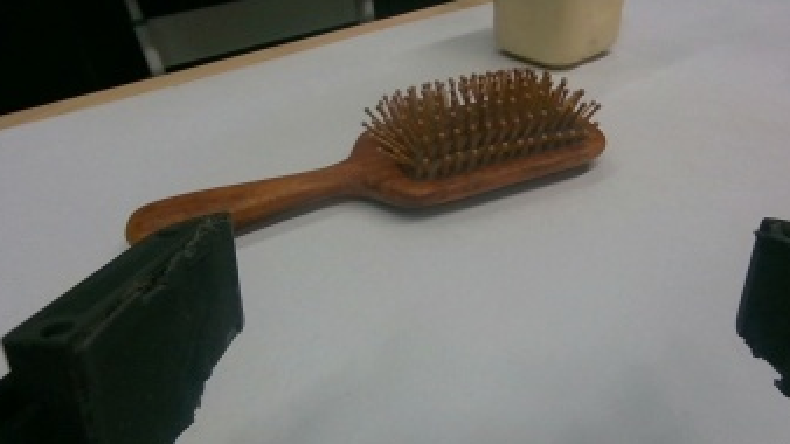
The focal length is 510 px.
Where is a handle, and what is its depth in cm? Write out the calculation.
Pixel: (258, 199)
Edges: (127, 229), (358, 181)
Apparent size = sqrt((358 - 127)**2 + (229 - 181)**2) = 236 px
True size ~ 10.4 cm
Depth = focal length * true size / apparent size = 510 * 10.4 / 236 = 22.5 cm
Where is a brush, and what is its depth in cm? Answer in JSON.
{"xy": [468, 136], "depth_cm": 25.6}
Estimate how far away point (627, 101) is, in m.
0.345
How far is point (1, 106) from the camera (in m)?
1.475
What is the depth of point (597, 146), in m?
0.265
